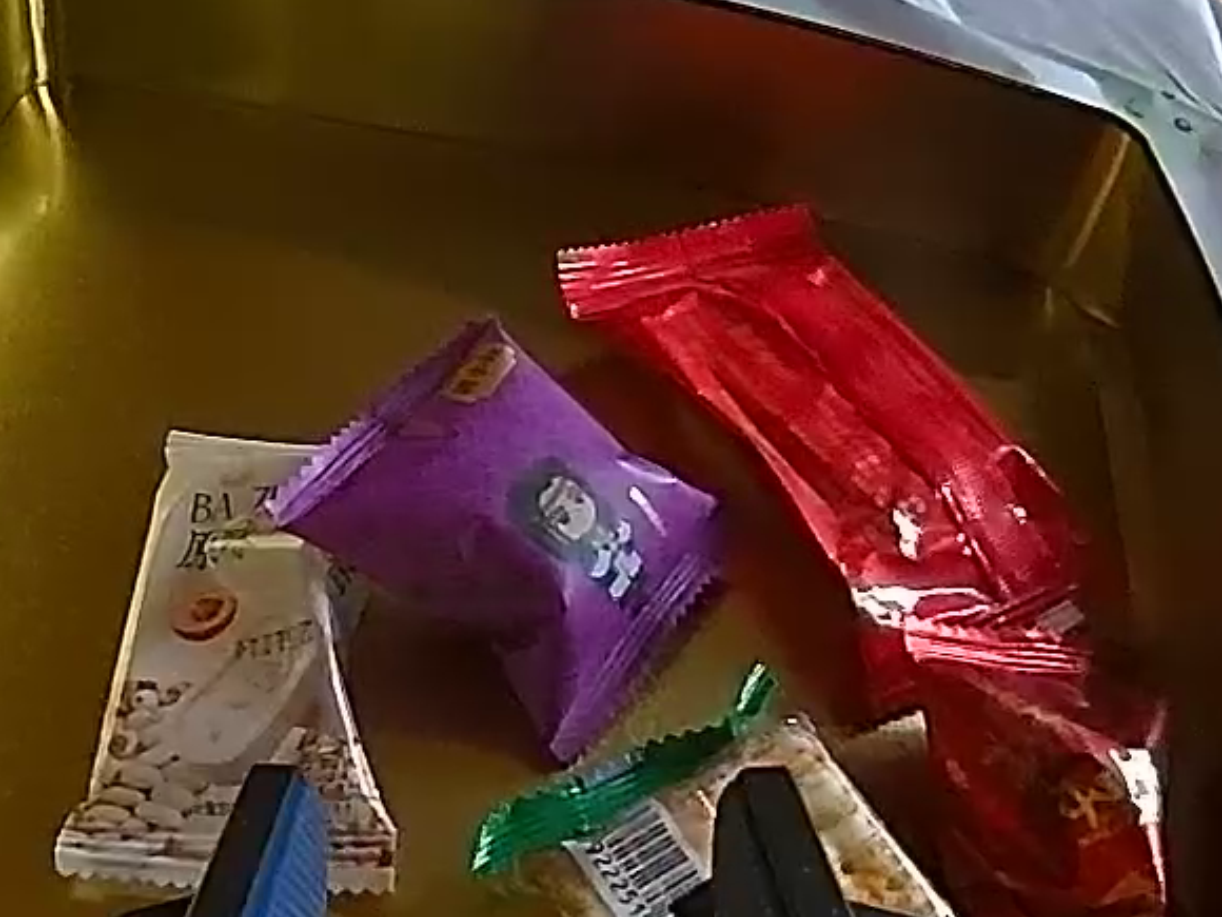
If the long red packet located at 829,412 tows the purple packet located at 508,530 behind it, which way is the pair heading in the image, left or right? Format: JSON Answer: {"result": "right"}
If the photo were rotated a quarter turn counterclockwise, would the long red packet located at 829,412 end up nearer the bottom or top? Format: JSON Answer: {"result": "top"}
